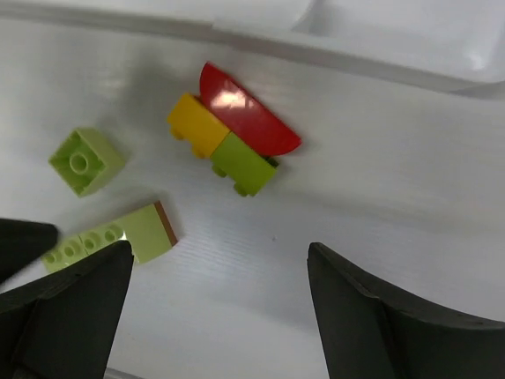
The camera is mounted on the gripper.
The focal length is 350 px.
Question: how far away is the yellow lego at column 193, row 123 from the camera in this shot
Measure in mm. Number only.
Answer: 183

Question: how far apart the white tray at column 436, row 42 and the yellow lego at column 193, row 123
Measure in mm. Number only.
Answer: 131

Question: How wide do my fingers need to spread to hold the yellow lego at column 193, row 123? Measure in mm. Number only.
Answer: 19

